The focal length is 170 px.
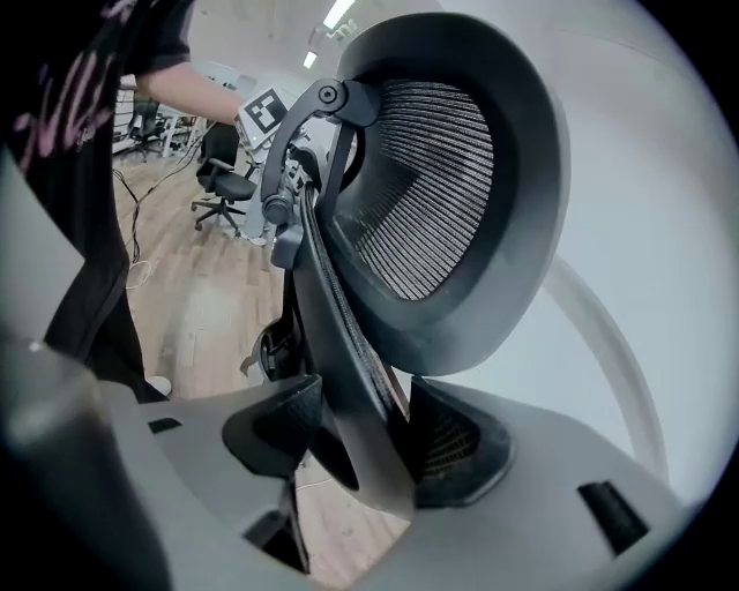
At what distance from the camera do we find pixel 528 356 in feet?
2.58

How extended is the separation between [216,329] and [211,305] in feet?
0.60

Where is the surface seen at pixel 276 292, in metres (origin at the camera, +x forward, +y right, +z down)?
(1.304, -0.756, -0.002)

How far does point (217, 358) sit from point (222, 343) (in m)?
0.10

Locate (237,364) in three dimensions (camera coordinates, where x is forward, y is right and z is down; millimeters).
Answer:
(791, -740, 397)

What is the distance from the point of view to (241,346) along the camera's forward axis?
87.0cm

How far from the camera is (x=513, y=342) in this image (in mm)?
868

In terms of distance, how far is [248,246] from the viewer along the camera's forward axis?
1419 mm

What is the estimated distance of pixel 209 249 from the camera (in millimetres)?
1102

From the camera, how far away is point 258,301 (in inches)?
44.96

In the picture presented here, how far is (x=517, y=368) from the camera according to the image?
2.679 ft

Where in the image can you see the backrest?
[428,196]

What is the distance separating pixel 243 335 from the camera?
918 millimetres
